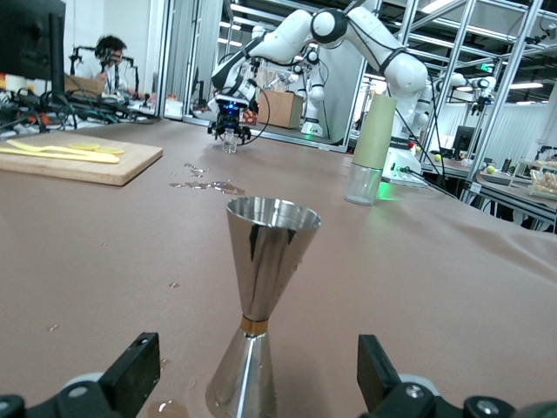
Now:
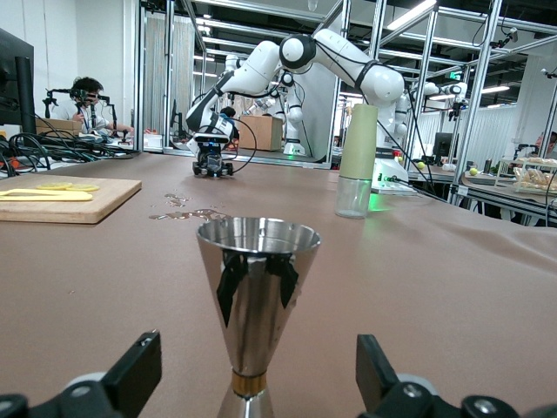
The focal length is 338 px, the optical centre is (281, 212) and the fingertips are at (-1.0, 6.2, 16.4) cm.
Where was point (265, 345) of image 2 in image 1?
[270, 298]
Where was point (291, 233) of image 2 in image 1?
[299, 214]
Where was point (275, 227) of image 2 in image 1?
[287, 208]
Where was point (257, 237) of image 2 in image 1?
[271, 214]
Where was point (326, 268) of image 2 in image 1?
[329, 248]
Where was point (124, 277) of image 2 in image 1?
[148, 236]
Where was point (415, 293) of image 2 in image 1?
[408, 279]
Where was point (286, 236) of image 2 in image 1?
[295, 216]
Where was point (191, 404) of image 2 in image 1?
[204, 343]
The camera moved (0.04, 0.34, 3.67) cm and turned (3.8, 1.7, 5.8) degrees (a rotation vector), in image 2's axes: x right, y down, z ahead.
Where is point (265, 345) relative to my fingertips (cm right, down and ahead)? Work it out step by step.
Match in image 1: (270, 298)
Lens distortion: small
Corrected for the turn = (270, 298) rotated by (-3.8, -1.7, -5.8) degrees = (270, 324)
Disparity in y = 324 - 345 = -21 px
Pixels from centre = 324 - 212 = 112 px
Depth = (focal length * move down - pixels from centre * move ahead) / disparity = (338 * 0.34 - 112 * 3.67) / (-21) = (114.92 - 411.04) / (-21) = -296.12 / (-21) = 14.1 cm
Right of the camera = (x - centre x) * depth / focal length = (265 - 281) * 14.1 / 338 = -0.7 cm
Down from the camera = (y - centre y) * depth / focal length = (345 - 212) * 14.1 / 338 = 5.5 cm
From the fingertips = (right, down, depth) - fingertips = (-0.7, 5.5, 14.1) - (-1.0, 6.2, 16.4) = (0.3, -0.7, -2.3) cm
If I closed now, would that point be between the fingertips? yes
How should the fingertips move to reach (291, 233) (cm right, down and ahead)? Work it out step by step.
Match in image 1: (299, 214)
Lens distortion: small
Corrected for the turn = (299, 214) rotated by (-3.8, -1.7, -5.8) degrees = (290, 235)
Disparity in y = 235 - 233 = 2 px, too small to triangulate
Estimated depth: about 14.6 cm
Right of the camera = (x - centre x) * depth / focal length = (291 - 281) * 14.6 / 338 = 0.4 cm
Down from the camera = (y - centre y) * depth / focal length = (233 - 212) * 14.6 / 338 = 0.9 cm
From the fingertips = (right, down, depth) - fingertips = (0.4, 0.9, 14.6) - (-1.0, 6.2, 16.4) = (1.4, -5.3, -1.8) cm
If I closed now, would that point be between the fingertips? no
